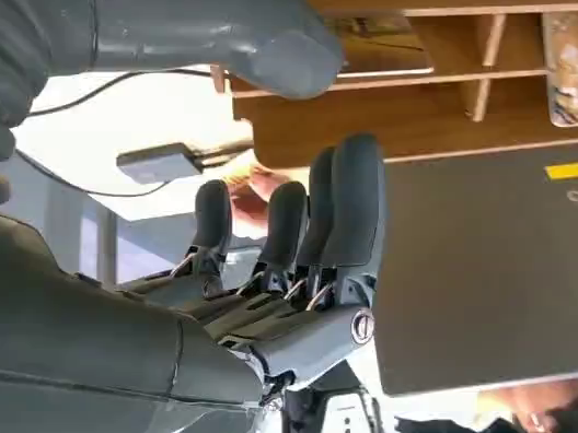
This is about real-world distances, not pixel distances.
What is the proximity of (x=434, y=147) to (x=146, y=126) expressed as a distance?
331 millimetres

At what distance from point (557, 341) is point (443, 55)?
18.4cm

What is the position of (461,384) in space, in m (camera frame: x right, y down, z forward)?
(0.097, 0.094, 0.256)

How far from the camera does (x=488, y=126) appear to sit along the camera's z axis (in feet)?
0.65

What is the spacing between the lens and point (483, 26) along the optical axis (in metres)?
0.17

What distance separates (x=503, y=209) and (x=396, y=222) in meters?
0.08

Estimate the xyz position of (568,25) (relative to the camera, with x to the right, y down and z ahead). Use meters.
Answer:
(0.107, -0.073, 0.171)

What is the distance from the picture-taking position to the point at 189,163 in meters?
0.50

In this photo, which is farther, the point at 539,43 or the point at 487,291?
the point at 487,291

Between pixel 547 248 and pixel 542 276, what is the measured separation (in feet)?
0.07

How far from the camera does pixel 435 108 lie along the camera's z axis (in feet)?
0.67

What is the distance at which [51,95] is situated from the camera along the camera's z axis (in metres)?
0.39

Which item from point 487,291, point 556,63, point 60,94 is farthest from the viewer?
point 60,94

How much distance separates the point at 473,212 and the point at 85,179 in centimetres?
41.2

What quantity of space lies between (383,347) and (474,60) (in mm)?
172

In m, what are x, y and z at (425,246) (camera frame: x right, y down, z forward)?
(0.093, 0.021, 0.316)

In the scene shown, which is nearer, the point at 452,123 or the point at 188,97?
the point at 452,123

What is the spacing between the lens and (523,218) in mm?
316

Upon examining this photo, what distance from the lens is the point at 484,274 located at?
11.62 inches

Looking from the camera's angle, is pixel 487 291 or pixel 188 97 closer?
pixel 487 291

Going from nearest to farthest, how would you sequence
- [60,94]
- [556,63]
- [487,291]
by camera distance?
1. [556,63]
2. [487,291]
3. [60,94]

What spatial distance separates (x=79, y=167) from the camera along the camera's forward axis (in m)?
0.51

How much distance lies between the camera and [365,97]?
0.692 ft
